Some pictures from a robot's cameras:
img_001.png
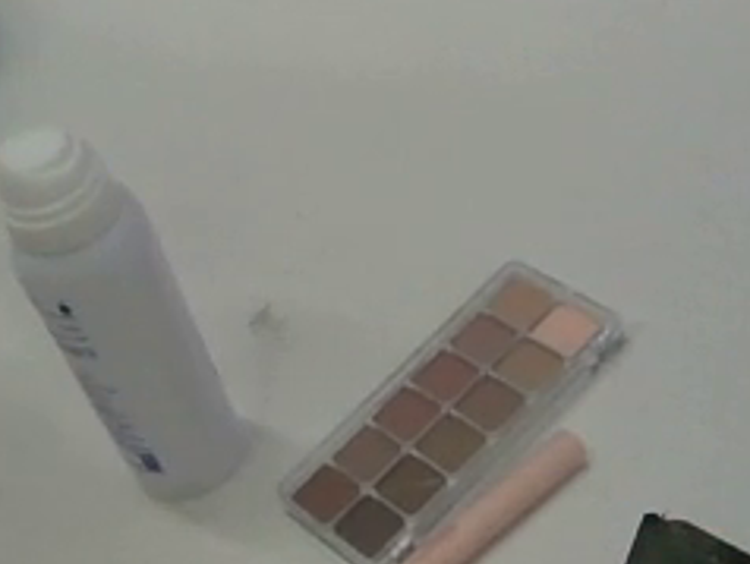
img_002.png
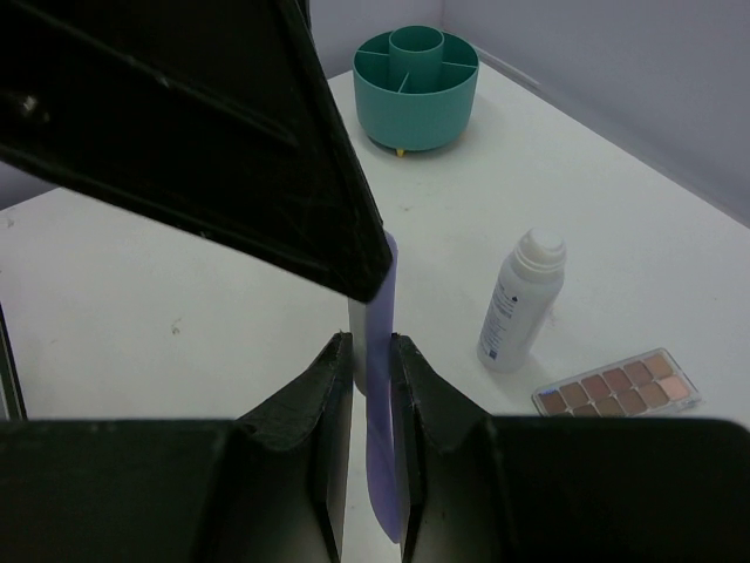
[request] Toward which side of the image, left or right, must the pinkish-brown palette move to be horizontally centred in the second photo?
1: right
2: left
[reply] 2
